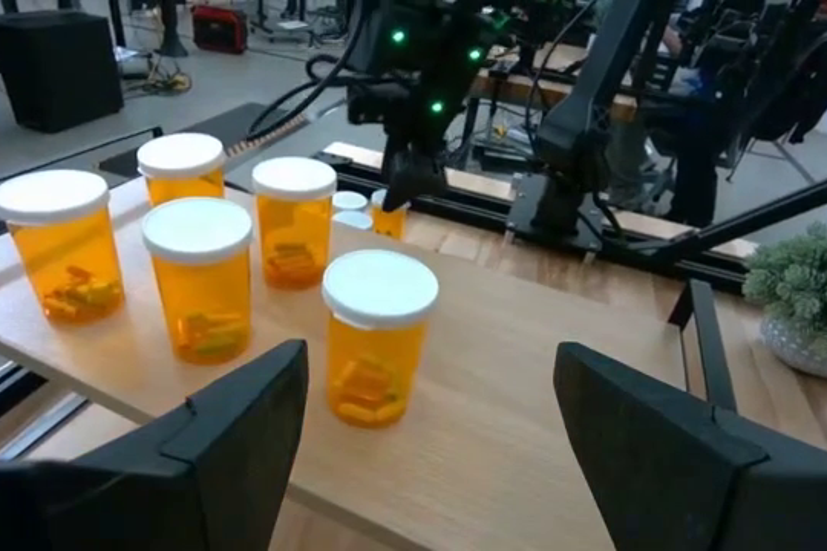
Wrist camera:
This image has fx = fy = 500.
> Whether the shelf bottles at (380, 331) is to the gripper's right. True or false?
False
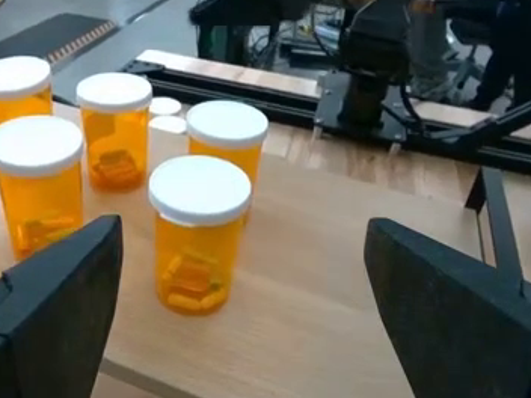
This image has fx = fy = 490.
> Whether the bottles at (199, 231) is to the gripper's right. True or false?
False
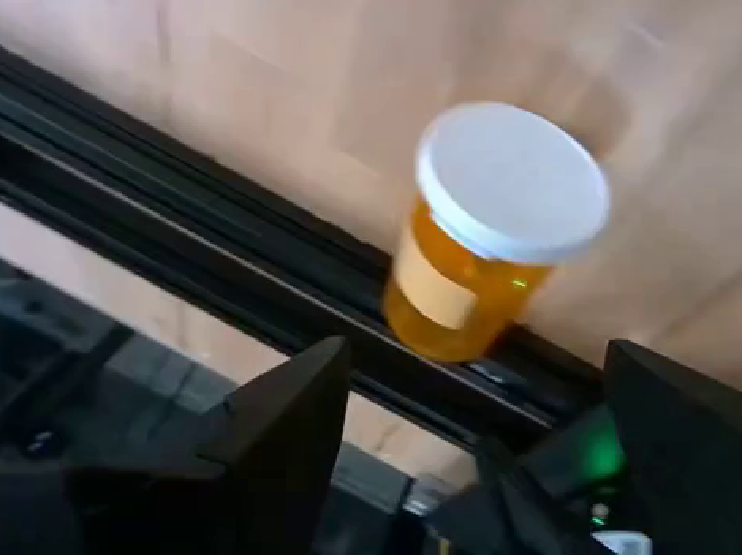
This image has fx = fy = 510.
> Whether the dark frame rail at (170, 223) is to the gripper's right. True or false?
False
